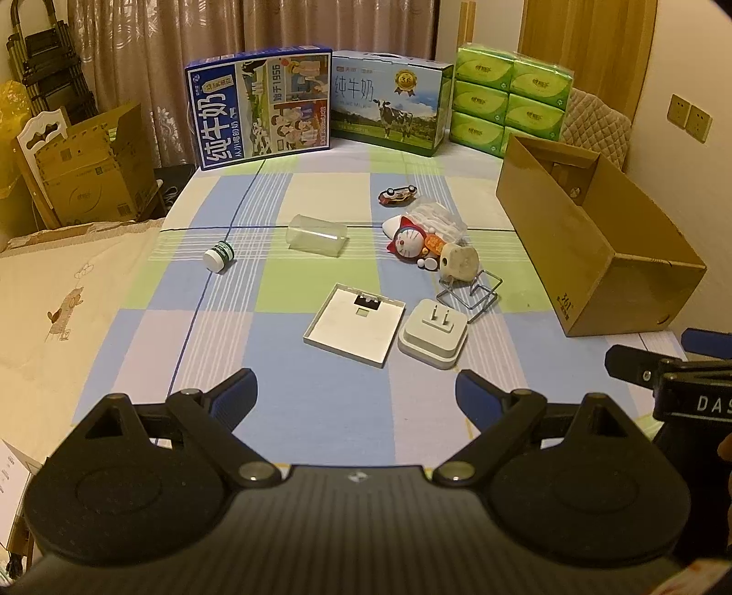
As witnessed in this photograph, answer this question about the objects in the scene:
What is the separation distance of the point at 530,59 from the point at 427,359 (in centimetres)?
67.3

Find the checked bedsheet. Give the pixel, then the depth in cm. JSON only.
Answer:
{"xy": [320, 403], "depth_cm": 30.2}

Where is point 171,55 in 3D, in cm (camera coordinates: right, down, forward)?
(-90.3, -114.4, 118.1)

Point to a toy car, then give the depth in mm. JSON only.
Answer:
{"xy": [397, 193], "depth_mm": 525}

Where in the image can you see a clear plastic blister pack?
[437, 220]

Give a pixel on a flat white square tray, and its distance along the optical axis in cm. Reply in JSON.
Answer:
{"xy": [355, 326], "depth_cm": 36.5}

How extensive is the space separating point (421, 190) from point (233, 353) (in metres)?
0.42

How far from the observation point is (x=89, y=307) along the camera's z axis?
70.3cm

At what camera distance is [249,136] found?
607mm

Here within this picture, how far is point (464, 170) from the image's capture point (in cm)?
65.2

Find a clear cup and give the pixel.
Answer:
[317, 235]

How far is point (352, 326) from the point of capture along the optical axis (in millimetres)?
365

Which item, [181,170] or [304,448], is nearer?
[304,448]

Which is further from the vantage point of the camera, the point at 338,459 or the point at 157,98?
the point at 157,98

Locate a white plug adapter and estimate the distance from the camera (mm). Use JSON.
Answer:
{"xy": [433, 333], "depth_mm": 328}

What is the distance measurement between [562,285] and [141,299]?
536 millimetres

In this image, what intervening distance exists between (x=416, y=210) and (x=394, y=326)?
7.13 inches

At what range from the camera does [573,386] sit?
1.016 feet

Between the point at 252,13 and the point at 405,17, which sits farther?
the point at 405,17

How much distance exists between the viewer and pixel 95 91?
1212mm

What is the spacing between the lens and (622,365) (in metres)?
0.14

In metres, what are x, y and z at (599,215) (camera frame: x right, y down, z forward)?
(0.469, -0.144, 0.526)

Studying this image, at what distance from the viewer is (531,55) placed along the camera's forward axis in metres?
0.65
